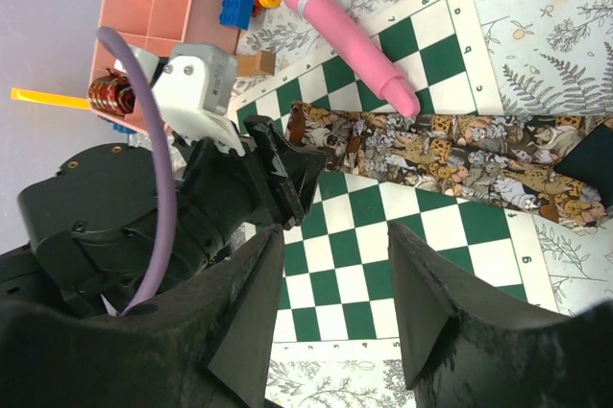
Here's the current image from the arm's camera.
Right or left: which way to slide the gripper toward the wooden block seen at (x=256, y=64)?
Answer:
Left
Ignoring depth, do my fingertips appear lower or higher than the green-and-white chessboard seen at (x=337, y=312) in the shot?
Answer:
Higher
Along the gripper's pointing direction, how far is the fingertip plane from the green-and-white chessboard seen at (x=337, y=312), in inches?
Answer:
Approximately 3.7 inches
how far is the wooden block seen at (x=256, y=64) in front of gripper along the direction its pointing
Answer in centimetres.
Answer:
Approximately 34.1 centimetres
